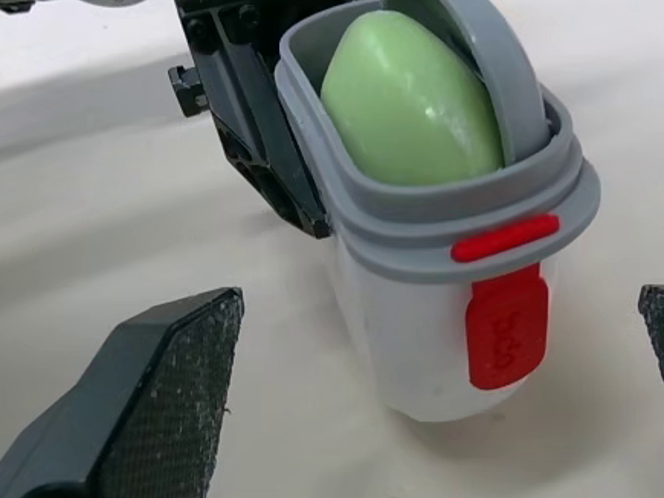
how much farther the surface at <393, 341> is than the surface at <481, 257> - 22 millimeters
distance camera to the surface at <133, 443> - 65 millimeters
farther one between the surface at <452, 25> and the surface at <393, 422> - The surface at <393, 422>
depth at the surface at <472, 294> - 99 millimeters
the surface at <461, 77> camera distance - 100 millimeters
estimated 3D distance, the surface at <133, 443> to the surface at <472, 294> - 58 millimeters
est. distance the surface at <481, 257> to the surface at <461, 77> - 31 millimeters
